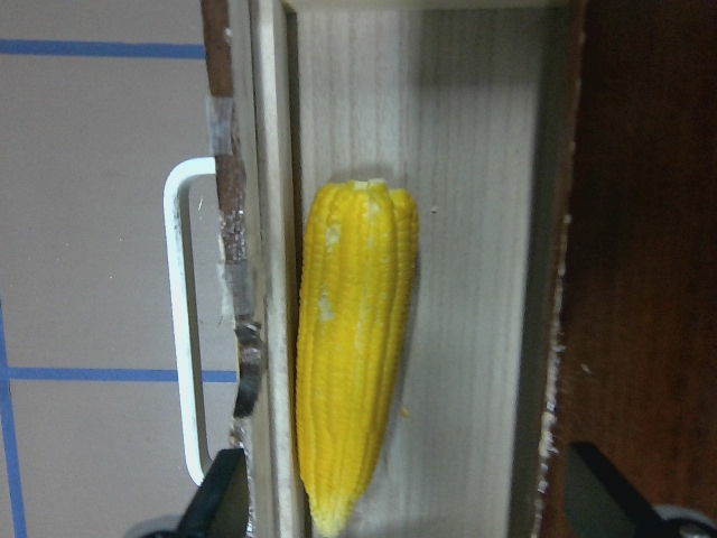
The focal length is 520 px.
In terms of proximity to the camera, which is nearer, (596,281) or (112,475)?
(596,281)

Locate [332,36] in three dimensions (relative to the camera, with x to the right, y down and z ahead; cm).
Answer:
(-1.4, -11.2, 24.7)

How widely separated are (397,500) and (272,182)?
0.648ft

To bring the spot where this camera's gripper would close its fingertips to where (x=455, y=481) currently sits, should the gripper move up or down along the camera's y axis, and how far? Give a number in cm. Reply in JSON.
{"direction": "down", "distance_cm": 6.4}

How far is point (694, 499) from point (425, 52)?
0.751 ft

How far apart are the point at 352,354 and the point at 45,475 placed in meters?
0.342

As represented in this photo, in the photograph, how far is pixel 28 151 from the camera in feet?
1.220

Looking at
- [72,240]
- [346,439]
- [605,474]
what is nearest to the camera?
[605,474]

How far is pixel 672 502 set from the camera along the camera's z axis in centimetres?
21.3

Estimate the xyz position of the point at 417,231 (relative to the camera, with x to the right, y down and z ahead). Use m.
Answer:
(0.026, -0.019, 0.244)

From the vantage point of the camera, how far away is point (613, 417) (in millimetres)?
204

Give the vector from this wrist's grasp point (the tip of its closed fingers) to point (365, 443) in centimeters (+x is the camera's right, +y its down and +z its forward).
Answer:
(-1.0, 2.5, 8.9)

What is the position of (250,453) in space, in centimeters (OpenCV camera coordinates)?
(-4.9, 8.0, 22.7)

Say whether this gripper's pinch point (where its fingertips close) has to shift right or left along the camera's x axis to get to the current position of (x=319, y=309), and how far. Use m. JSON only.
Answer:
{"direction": "left", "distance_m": 0.031}

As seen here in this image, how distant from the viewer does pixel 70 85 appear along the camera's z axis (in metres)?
0.363

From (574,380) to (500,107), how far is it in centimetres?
13.6

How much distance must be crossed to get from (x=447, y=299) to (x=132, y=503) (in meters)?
0.332

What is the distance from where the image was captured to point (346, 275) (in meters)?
0.229

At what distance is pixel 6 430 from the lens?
1.361ft

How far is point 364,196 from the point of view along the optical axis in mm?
227

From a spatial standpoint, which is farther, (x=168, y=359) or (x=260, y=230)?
(x=168, y=359)

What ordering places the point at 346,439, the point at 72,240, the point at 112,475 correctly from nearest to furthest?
the point at 346,439 → the point at 72,240 → the point at 112,475

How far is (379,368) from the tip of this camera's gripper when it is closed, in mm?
81

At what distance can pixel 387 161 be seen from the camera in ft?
0.857

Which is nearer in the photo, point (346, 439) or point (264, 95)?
point (264, 95)

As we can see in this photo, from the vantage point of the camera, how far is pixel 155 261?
391 millimetres

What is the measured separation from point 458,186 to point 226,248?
0.408 ft
